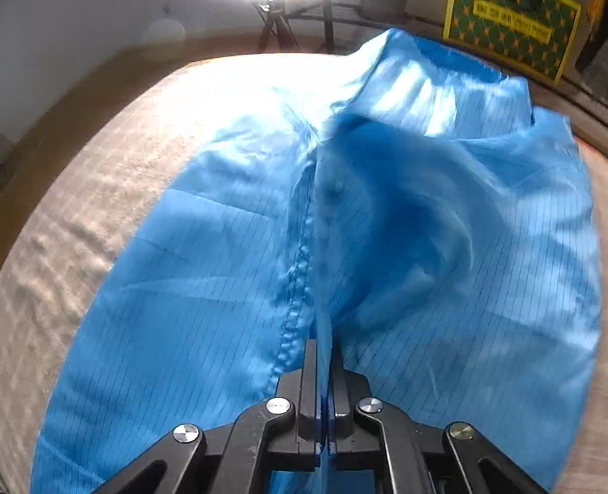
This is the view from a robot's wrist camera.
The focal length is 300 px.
Measured from the camera, the point at (343, 63) sits behind the point at (416, 89) by 68 millimetres.
Measured from the camera, the point at (390, 68) sits behind the point at (548, 128) by 68 millimetres.
Measured from the camera, the point at (132, 81) sits behind the point at (329, 216) by 1082 millimetres.
The estimated depth of the point at (298, 86) from the camera is 292 millimetres.
The distance of the point at (343, 63) from the point at (548, 128) is about 239 millimetres.
